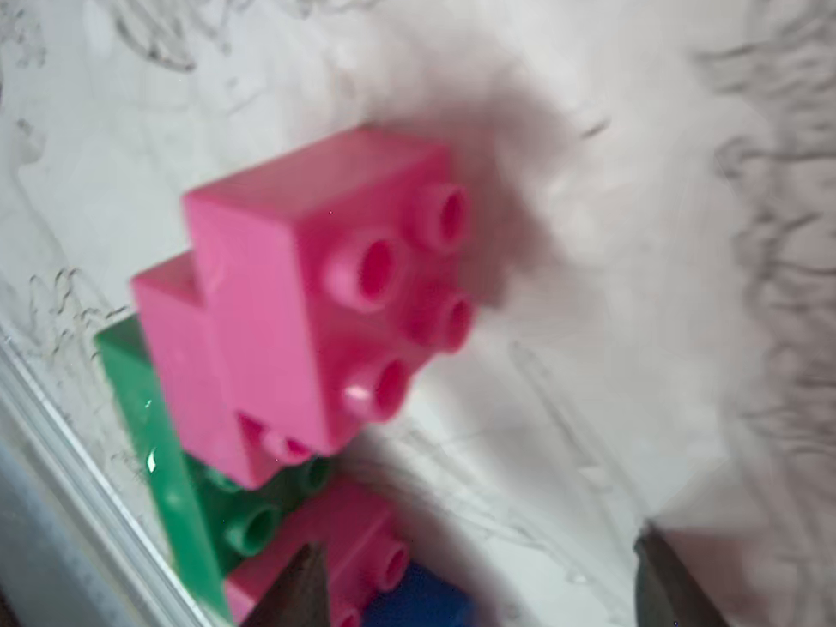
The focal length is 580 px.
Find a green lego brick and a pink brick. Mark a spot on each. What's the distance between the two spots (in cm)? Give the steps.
Green lego brick: at (222, 521), depth ≈ 11.0 cm
Pink brick: at (331, 234), depth ≈ 6.7 cm
Gap across the image ≈ 5.9 cm
Depth gap = 11.0 − 6.7 = 4.3 cm
Straight-line distance = √(gap across the image² + depth gap²) = √(5.9² + 4.3²) = 7.3 cm
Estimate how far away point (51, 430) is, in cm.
25.1
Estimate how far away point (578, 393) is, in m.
0.09
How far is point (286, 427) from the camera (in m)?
0.08
